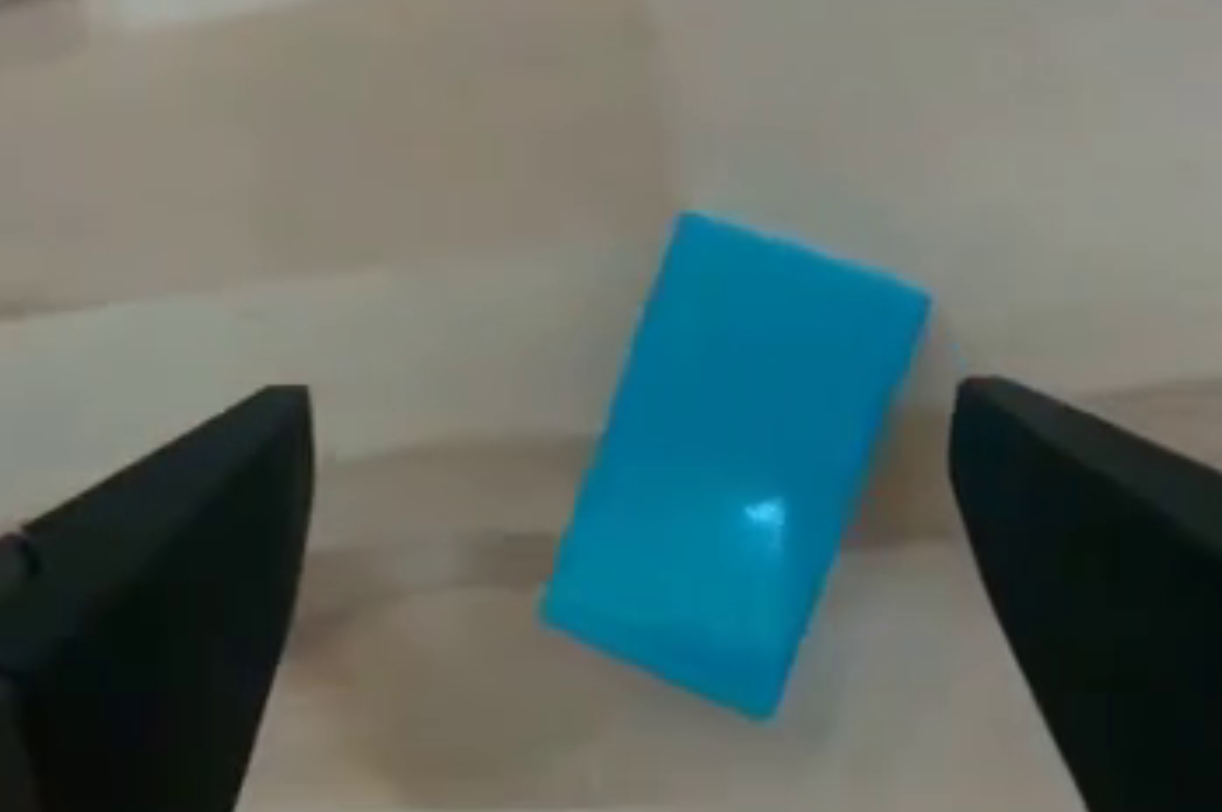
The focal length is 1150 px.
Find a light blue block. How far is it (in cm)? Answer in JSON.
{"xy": [744, 463], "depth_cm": 16.1}
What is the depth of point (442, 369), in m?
0.187
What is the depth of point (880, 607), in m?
0.170
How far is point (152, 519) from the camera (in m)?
0.076
